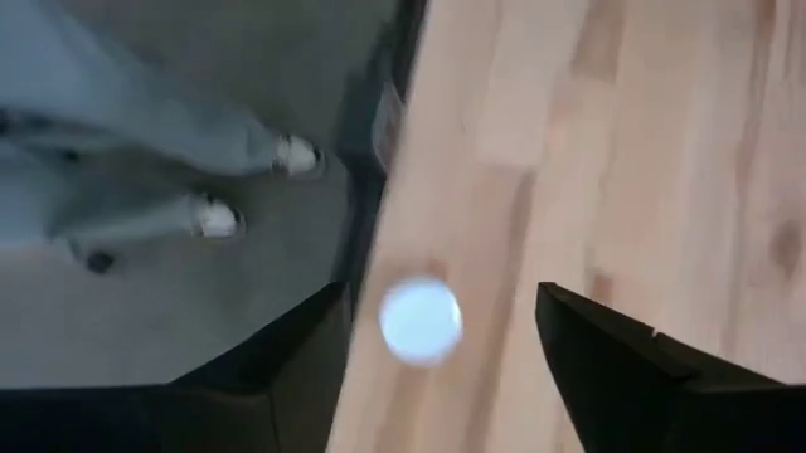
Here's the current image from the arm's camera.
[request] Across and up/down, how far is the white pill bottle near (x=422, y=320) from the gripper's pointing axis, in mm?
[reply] left: 5 / down: 52
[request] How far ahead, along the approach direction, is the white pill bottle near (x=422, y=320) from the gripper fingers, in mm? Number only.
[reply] 68
